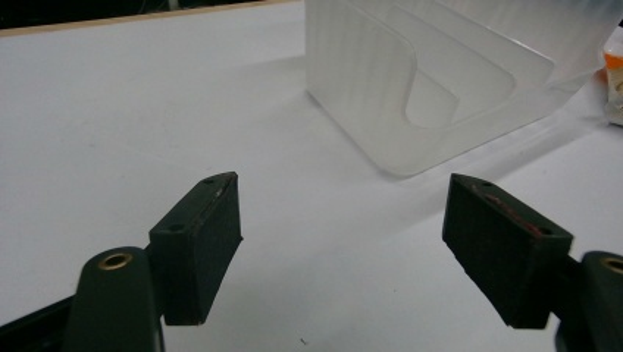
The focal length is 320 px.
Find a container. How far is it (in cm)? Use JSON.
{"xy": [403, 77], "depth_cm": 16.9}
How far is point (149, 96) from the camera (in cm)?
25.3
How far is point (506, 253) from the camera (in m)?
0.07
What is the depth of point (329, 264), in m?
0.17
